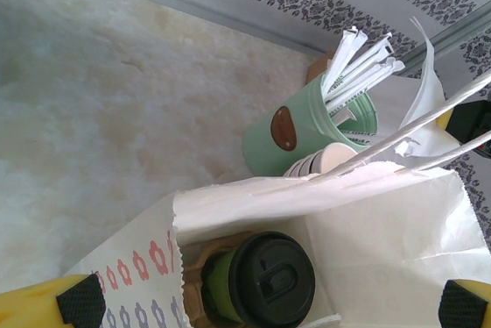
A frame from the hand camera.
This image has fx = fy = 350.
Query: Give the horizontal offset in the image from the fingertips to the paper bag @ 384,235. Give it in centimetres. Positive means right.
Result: +9.4
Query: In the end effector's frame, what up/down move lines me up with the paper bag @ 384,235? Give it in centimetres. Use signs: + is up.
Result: -10.3
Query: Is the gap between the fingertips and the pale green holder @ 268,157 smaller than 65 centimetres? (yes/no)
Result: Yes
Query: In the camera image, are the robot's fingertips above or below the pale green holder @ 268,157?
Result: Below
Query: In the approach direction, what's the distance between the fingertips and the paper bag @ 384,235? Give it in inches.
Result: 6.5
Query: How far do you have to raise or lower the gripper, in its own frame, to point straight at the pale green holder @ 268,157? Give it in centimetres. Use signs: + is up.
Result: -11.6
